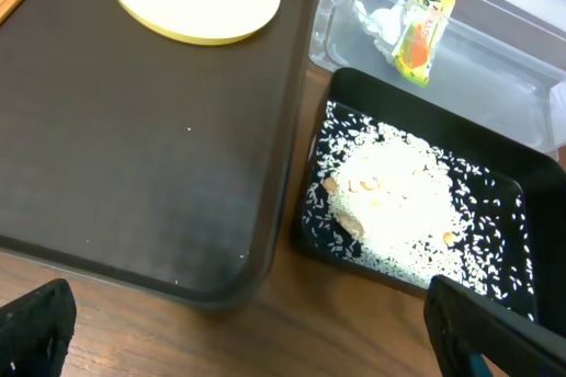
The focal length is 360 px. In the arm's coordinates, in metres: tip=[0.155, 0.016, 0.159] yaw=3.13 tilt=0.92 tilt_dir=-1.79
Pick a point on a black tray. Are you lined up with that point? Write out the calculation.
Black tray: pixel (93, 152)
Where the gripper would land if lowered straight down: (177, 335)
Error right in the image ≈ -0.079 m
Error up in the image ≈ 0.129 m
Image right, in the arm's axes = (cos(yaw), sin(yaw)) = (cos(3.13), sin(3.13)) = (-1.000, 0.012)
Image up, in the arm's axes = (-sin(yaw), cos(yaw)) = (-0.012, -1.000)
Move = error right × image right + error up × image up = -0.079 × (-1.000, 0.012) + 0.129 × (-0.012, -1.000) = (0.077, -0.130) m
Target = tip + move = (0.155, 0.016) + (0.077, -0.130) = (0.232, -0.114) m
Distance to move = √(0.077² + (-0.130)²) = 0.151 m
Lined up (within 0.02 m)? 0.151 ≥ 0.02, so no
